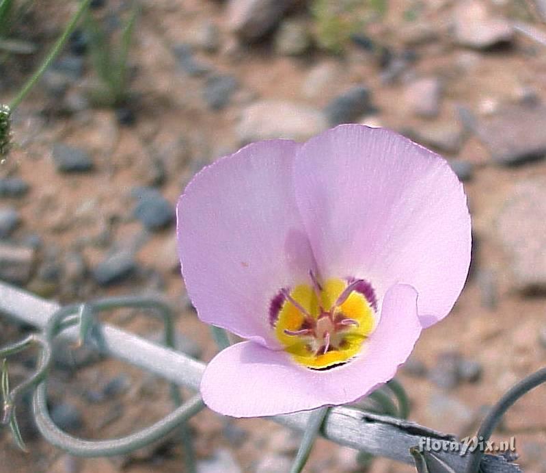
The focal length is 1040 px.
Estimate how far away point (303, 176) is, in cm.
16.1
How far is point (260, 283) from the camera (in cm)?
16.7
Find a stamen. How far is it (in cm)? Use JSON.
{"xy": [316, 289], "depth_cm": 17.6}
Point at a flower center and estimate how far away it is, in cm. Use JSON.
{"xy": [324, 320], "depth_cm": 17.6}
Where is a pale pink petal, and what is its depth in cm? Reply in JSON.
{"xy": [307, 387], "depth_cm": 14.6}
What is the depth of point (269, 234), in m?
0.163
